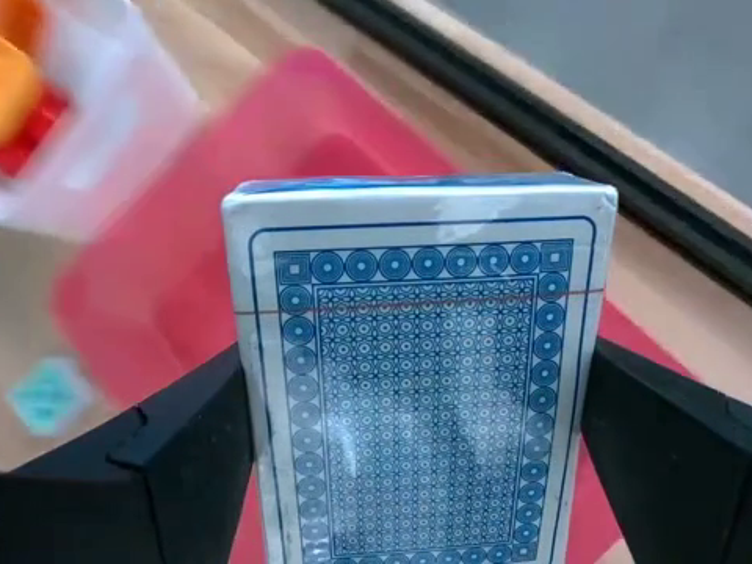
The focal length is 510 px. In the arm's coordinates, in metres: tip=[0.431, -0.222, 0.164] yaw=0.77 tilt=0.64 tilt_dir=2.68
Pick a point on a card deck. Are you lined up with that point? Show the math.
Card deck: at (420, 368)
Spot straight below the gripper: (428, 365)
Error right in the picture: about 0.001 m
Error up in the picture: about -0.001 m
Picture right, in the arm's axes = (cos(yaw), sin(yaw)) = (cos(0.77), sin(0.77)) = (0.718, 0.696)
Picture up, in the arm's axes = (-sin(yaw), cos(yaw)) = (-0.696, 0.718)
Move = error right * picture right + error up * picture up = 0.001 * (0.718, 0.696) + (-0.001) * (-0.696, 0.718) = (0.001, 0.000) m
Goal = tip + move = (0.431, -0.222) + (0.001, 0.000) = (0.432, -0.222) m
Distance to move = sqrt(0.001^2 + 0.000^2) = 0.001 m
Lined up (within 0.02 m)? 0.001 < 0.02, so yes
